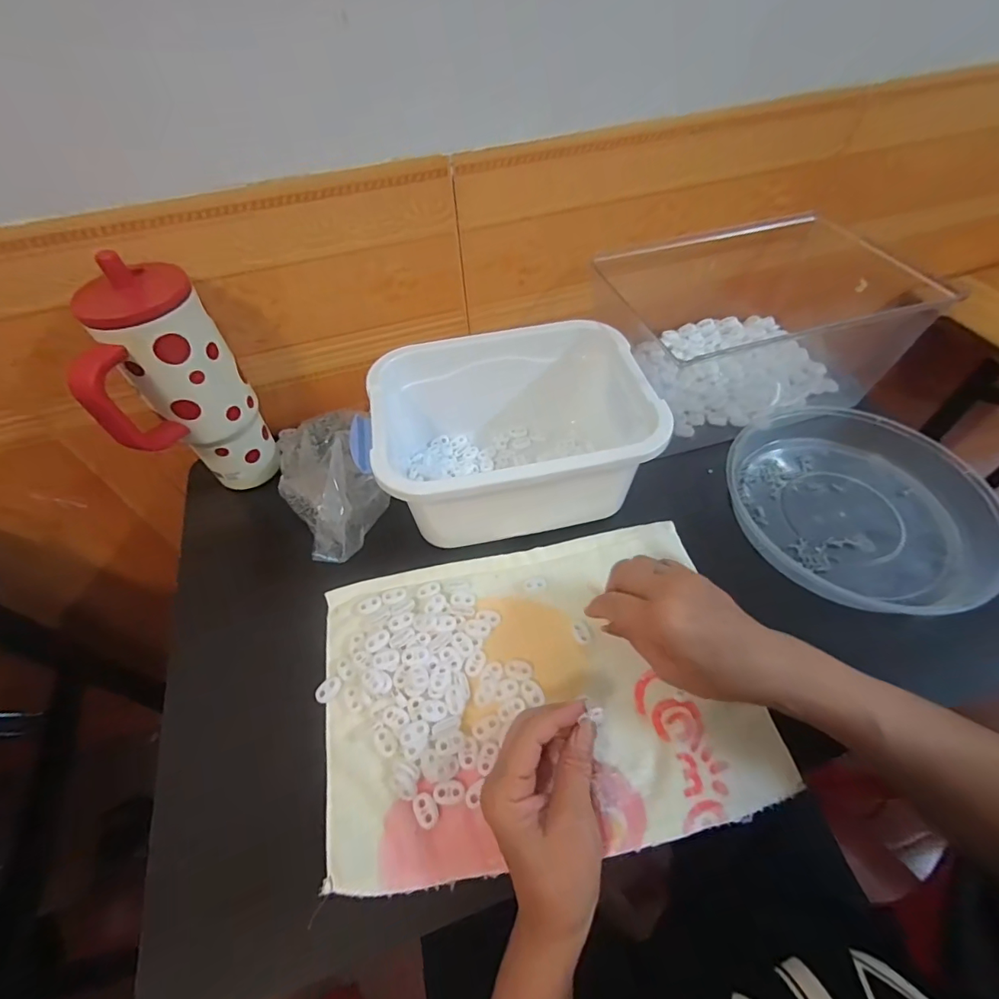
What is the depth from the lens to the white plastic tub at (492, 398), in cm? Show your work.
Opposite edges: (371, 431), (673, 431)
True span across the line of sight ≈ 29.3 cm
Apparent span = 673 - 371 = 302 px
Focal length ≈ 470 px
Distance = focal length × true span / apparent span = 470 × 29.3 / 302 = 45.6 cm
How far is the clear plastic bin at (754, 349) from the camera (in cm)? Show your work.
Opposite edges: (636, 361), (953, 290)
True span across the line of sight ≈ 38.7 cm
Apparent span = √((953 - 636)² + (361 - 290)²) = 325 px
Distance = focal length × true span / apparent span = 470 × 38.7 / 325 = 56.0 cm
